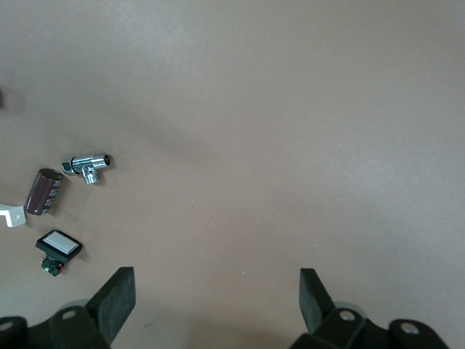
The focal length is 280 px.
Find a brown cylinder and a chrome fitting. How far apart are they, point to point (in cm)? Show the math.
Brown cylinder: at (47, 182), depth ≈ 37.4 cm
Chrome fitting: at (88, 166), depth ≈ 37.2 cm
Difference across the image ≈ 6.0 cm
Depth difference = 37.4 − 37.2 = 0.2 cm
Total distance = √(difference across the image² + depth difference²) = √(6.0² + 0.2²) = 6.0 cm
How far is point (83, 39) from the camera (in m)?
0.358
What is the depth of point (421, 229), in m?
0.374
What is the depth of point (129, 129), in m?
0.377
